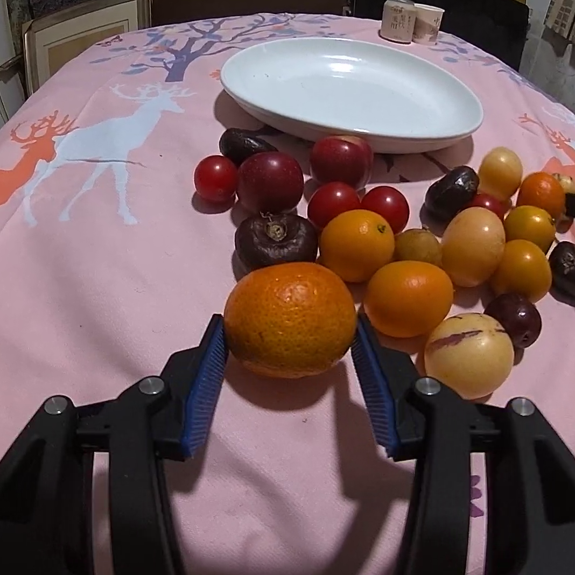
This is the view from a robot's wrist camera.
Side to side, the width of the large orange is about 4.4 cm.
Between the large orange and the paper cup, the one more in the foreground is the large orange.
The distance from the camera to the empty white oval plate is 30.8 cm.
